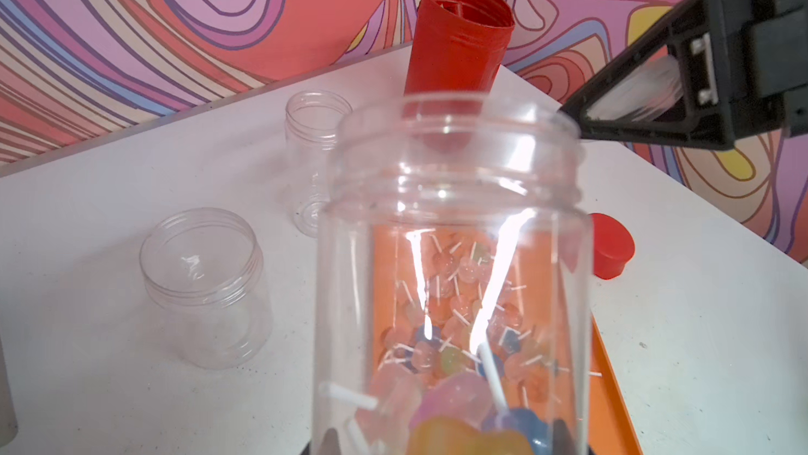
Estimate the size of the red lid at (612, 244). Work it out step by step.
Real size ~ 6.6 cm
Endpoints: (612, 217), (614, 277)
Size in the image = sqrt((614 - 612)**2 + (277 - 217)**2) = 60 px
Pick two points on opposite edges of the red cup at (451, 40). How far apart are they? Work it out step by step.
Real size ~ 10.0 cm
Endpoints: (414, 34), (506, 49)
Size in the image = sqrt((506 - 414)**2 + (49 - 34)**2) = 93 px
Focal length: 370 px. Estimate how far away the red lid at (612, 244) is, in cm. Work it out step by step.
Depth = focal length * real size / size in the image = 370 * 6.6 / 60 = 40.7 cm
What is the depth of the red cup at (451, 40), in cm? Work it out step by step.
Depth = focal length * real size / size in the image = 370 * 10.0 / 93 = 39.8 cm
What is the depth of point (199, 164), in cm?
38.4
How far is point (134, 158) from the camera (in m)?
0.370
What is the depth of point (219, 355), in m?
0.271
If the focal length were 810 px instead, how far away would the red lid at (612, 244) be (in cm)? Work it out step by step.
Depth = focal length * real size / size in the image = 810 * 6.6 / 60 = 89.1 cm
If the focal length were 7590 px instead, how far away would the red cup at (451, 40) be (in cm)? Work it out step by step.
Depth = focal length * real size / size in the image = 7590 * 10.0 / 93 = 816.1 cm
